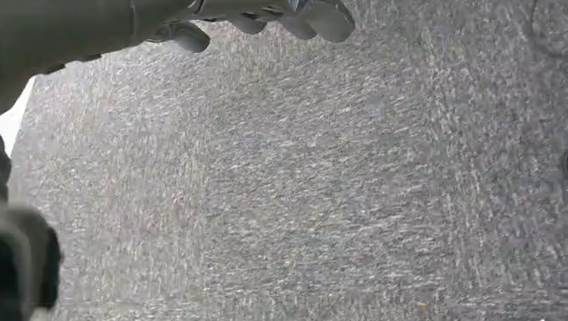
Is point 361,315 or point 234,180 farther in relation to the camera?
point 234,180

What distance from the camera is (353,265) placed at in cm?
59.7

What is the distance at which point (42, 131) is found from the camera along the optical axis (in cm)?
151.2

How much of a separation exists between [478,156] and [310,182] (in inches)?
10.97

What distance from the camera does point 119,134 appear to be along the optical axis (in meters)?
1.139

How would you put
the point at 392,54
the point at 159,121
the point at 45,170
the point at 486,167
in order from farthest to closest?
1. the point at 45,170
2. the point at 159,121
3. the point at 392,54
4. the point at 486,167

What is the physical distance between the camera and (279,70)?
2.731 feet

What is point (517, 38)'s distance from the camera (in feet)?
1.850

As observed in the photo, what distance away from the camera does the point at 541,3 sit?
22.05 inches

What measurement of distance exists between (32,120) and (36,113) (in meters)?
0.039

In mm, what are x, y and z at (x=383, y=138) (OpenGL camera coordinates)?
(167, 38, -638)

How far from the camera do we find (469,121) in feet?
1.861

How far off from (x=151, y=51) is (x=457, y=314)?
110.5 cm

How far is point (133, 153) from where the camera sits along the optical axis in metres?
1.056

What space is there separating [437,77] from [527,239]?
279mm

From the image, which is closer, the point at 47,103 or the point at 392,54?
the point at 392,54

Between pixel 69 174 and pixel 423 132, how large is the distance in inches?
45.98

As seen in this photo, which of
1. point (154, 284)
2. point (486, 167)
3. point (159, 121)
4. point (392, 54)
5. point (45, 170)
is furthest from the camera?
point (45, 170)

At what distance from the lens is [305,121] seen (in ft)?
2.447

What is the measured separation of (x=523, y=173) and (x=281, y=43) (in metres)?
0.556

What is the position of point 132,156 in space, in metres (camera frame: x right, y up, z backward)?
(-0.439, 0.012, -1.055)

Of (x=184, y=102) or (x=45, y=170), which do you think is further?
(x=45, y=170)

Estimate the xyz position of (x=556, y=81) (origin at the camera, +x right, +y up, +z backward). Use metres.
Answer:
(0.371, 0.108, -0.517)
